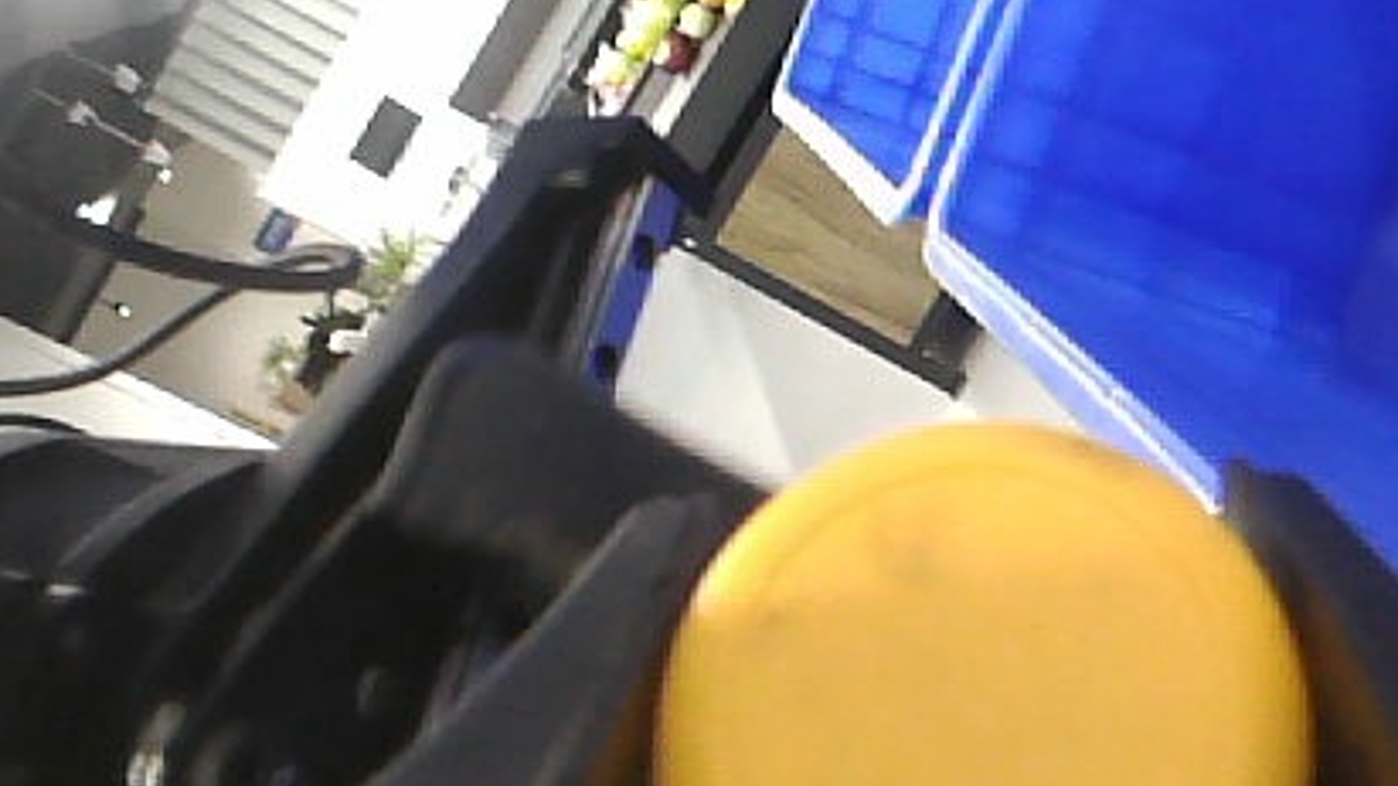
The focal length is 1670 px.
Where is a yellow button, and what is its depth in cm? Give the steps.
Position in the image: (984, 740)
Edges: (661, 717), (1307, 717)
Apparent size = 1307 - 661 = 646 px
Actual size: about 3.5 cm
Distance from the camera = focal length * actual size / apparent size = 1670 * 3.5 / 646 = 9.0 cm
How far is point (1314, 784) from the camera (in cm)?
9.2
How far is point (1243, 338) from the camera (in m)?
0.602
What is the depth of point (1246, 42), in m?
0.599
